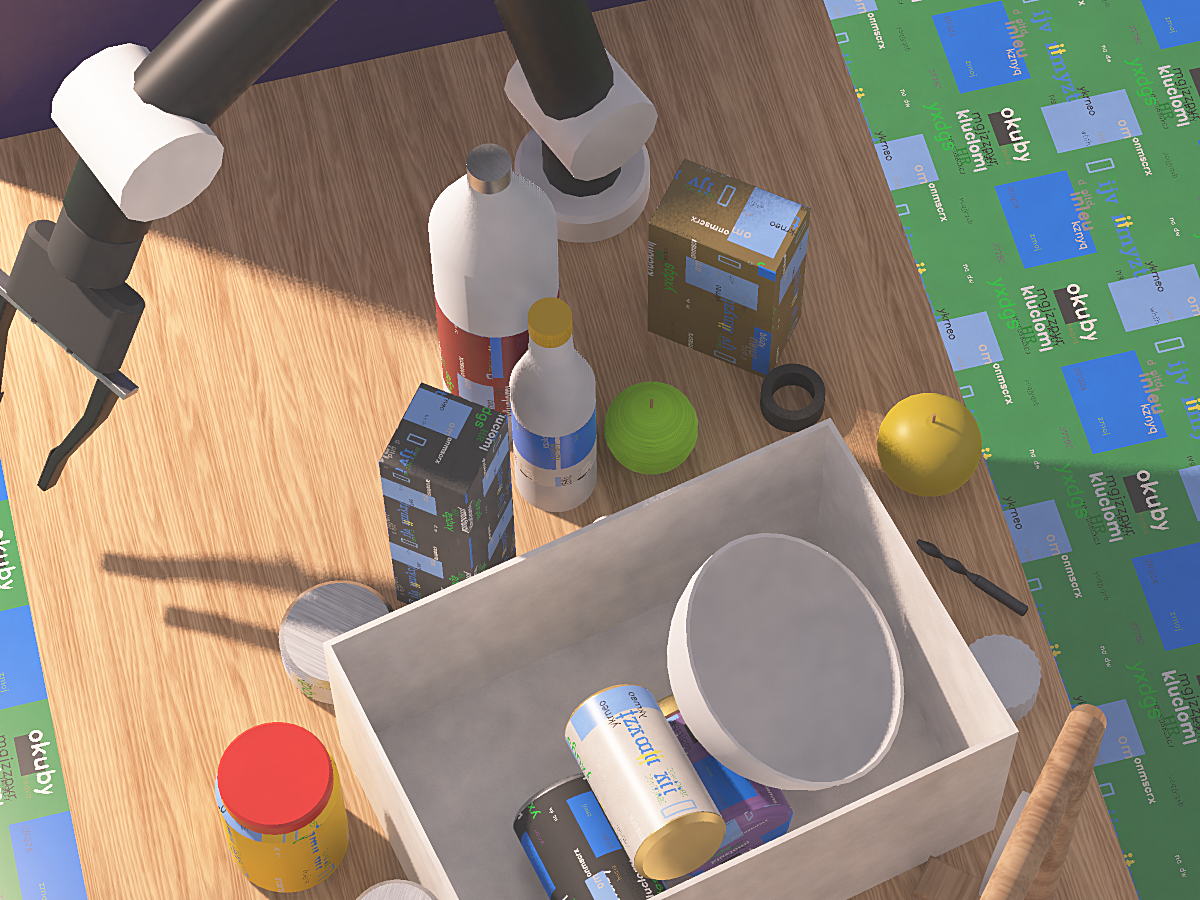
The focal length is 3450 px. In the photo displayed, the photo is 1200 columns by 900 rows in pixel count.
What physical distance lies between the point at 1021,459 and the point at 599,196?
100.6 cm

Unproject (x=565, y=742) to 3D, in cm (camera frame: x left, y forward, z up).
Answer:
(2.4, 242.5, -20.6)

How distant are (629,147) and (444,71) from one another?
8.67 inches

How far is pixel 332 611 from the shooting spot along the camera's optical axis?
8.000 ft

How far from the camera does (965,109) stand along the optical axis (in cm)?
369.0

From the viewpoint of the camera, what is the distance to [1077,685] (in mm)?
3371

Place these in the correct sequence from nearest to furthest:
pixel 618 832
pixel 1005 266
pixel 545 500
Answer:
pixel 618 832
pixel 545 500
pixel 1005 266

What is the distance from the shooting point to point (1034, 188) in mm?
3642

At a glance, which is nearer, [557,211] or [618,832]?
[618,832]

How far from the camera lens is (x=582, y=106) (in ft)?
8.158

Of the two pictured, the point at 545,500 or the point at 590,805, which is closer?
the point at 590,805

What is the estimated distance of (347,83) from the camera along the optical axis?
2692mm

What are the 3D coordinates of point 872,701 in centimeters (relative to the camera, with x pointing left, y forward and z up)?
(-18.6, 235.1, -17.1)

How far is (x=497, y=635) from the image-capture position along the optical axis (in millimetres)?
2387

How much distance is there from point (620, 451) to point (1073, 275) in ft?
3.979

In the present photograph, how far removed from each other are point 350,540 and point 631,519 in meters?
0.266

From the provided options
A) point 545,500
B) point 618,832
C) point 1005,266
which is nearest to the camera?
point 618,832

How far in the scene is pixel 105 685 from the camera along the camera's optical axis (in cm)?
245.1

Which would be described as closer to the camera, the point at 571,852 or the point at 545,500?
the point at 571,852

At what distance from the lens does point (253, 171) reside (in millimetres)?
2654

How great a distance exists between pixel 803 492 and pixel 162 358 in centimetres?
50.3

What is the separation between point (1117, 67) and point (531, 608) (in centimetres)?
155.7

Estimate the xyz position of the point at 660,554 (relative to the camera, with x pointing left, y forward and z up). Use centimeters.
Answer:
(-4.2, 240.2, -7.3)
